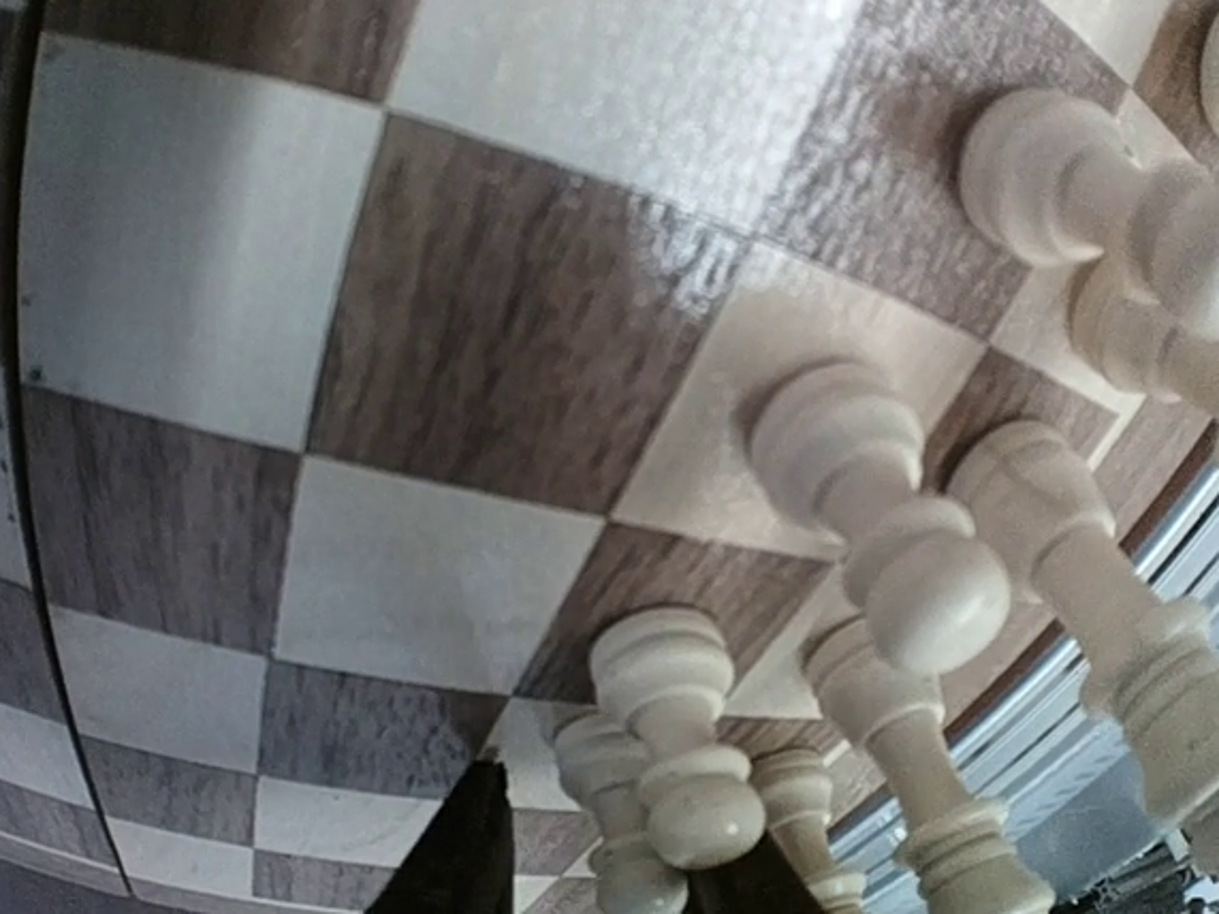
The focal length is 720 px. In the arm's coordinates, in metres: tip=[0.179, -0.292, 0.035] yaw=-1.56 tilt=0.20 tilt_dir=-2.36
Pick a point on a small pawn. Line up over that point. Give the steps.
Small pawn: at (662, 669)
Going straight down, the gripper lands at: (592, 766)
Offset right in the picture ≈ 0.006 m
Offset up in the picture ≈ 0.033 m
Picture right, in the arm's axes = (cos(yaw), sin(yaw)) = (cos(-1.56), sin(-1.56)) = (0.011, -1.000)
Picture up, in the arm's axes = (-sin(yaw), cos(yaw)) = (1.000, 0.011)
Move = offset right × picture right + offset up × picture up = 0.006 × (0.011, -1.000) + 0.033 × (1.000, 0.011) = (0.033, -0.006) m
New position = tip + move = (0.179, -0.292) + (0.033, -0.006) = (0.212, -0.298) m
Distance to move = √(0.033² + (-0.006)²) = 0.034 m
Already lined up (within 0.02 m)? 0.034 ≥ 0.02, so no
